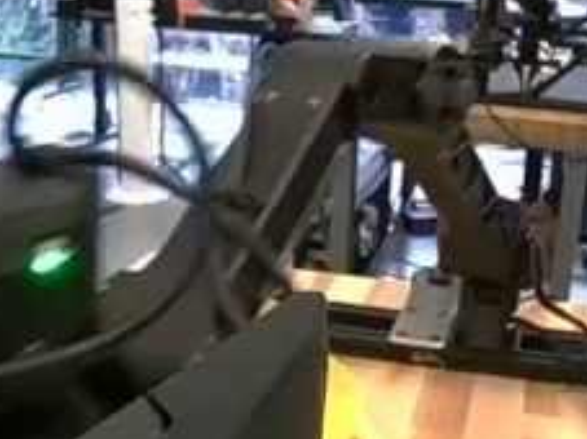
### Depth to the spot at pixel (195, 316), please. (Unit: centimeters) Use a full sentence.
The camera sees the spot at pixel (195, 316) at a depth of 32.6 centimeters.

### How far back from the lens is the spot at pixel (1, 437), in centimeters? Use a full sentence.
The z-distance from the camera to the spot at pixel (1, 437) is 25.2 centimeters.

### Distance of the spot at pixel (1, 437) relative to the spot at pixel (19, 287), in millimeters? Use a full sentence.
The spot at pixel (19, 287) and the spot at pixel (1, 437) are 44 millimeters apart.

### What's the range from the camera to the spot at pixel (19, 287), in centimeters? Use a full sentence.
Seen from the camera, the spot at pixel (19, 287) lies at a depth of 24.3 centimeters.

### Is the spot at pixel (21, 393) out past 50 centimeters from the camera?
No.

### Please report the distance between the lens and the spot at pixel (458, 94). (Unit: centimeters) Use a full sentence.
The spot at pixel (458, 94) has a depth from the camera of 46.5 centimeters.

